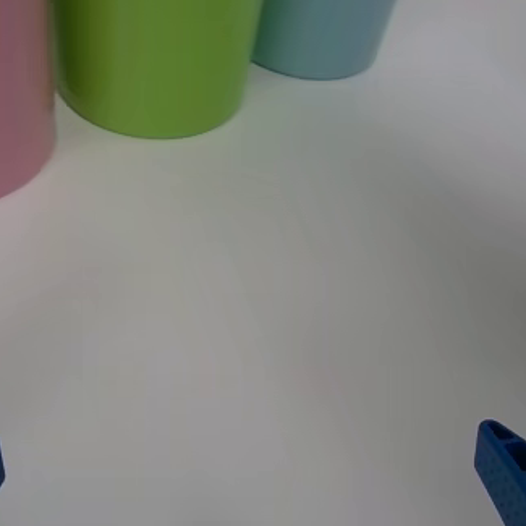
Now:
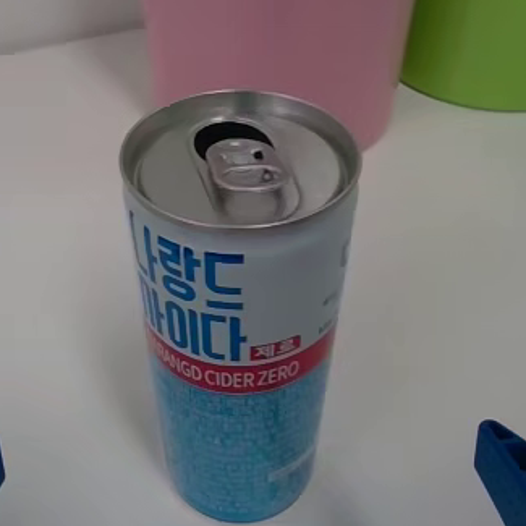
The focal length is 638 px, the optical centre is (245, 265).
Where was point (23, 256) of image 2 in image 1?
out of view
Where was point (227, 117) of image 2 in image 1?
out of view
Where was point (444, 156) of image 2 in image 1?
[93, 186]
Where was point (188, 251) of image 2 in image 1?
out of view
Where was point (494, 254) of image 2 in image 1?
[110, 286]
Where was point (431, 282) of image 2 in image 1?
[51, 317]
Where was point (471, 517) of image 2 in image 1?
[31, 520]
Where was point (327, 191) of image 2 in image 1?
out of view
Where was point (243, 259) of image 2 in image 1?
out of view
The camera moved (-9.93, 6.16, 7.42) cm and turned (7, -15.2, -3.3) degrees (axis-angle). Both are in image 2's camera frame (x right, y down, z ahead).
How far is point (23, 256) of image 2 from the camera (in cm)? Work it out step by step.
In image 1: out of view, so can't triangulate
Estimated depth: about 30.5 cm
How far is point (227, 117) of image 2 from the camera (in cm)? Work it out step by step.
In image 1: out of view, so can't triangulate
Estimated depth: about 15.4 cm
